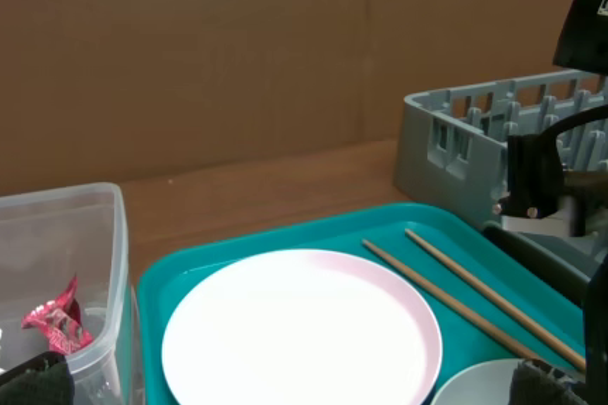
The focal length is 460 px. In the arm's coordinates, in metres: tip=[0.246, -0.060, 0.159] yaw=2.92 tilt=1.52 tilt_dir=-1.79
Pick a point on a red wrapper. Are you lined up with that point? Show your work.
Red wrapper: pixel (55, 318)
Going straight down, the gripper lands: below the image
Gap right in the image ≈ -0.149 m
Gap up in the image ≈ 0.147 m
Image right, in the arm's axes = (cos(yaw), sin(yaw)) = (cos(2.92), sin(2.92)) = (-0.976, 0.220)
Image up, in the arm's axes = (-sin(yaw), cos(yaw)) = (-0.220, -0.976)
Move = gap right × image right + gap up × image up = -0.149 × (-0.976, 0.220) + 0.147 × (-0.220, -0.976) = (0.113, -0.176) m
New position = tip + move = (0.246, -0.060) + (0.113, -0.176) = (0.359, -0.236) m
Length of the move = √(0.113² + (-0.176)²) = 0.209 m
Lined up (within 0.02 m)? 0.209 ≥ 0.02, so no
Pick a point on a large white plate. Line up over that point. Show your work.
Large white plate: pixel (302, 340)
Going straight down, the gripper lands: below the image
Gap right in the image ≈ 0.003 m
Gap up in the image ≈ 0.173 m
Image right, in the arm's axes = (cos(yaw), sin(yaw)) = (cos(2.92), sin(2.92)) = (-0.976, 0.220)
Image up, in the arm's axes = (-sin(yaw), cos(yaw)) = (-0.220, -0.976)
Move = gap right × image right + gap up × image up = 0.003 × (-0.976, 0.220) + 0.173 × (-0.220, -0.976) = (-0.041, -0.168) m
New position = tip + move = (0.246, -0.060) + (-0.041, -0.168) = (0.205, -0.228) m
Length of the move = √((-0.041)² + (-0.168)²) = 0.173 m
Lined up to begin with (within 0.02 m)? 0.173 ≥ 0.02, so no
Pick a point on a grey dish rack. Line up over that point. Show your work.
Grey dish rack: pixel (453, 164)
Going straight down, the gripper lands: below the image
Gap right in the image ≈ 0.154 m
Gap up in the image ≈ 0.349 m
Image right, in the arm's axes = (cos(yaw), sin(yaw)) = (cos(2.92), sin(2.92)) = (-0.976, 0.220)
Image up, in the arm's axes = (-sin(yaw), cos(yaw)) = (-0.220, -0.976)
Move = gap right × image right + gap up × image up = 0.154 × (-0.976, 0.220) + 0.349 × (-0.220, -0.976) = (-0.227, -0.307) m
New position = tip + move = (0.246, -0.060) + (-0.227, -0.307) = (0.019, -0.367) m
Length of the move = √((-0.227)² + (-0.307)²) = 0.382 m
Lined up to begin with (within 0.02 m)? 0.382 ≥ 0.02, so no
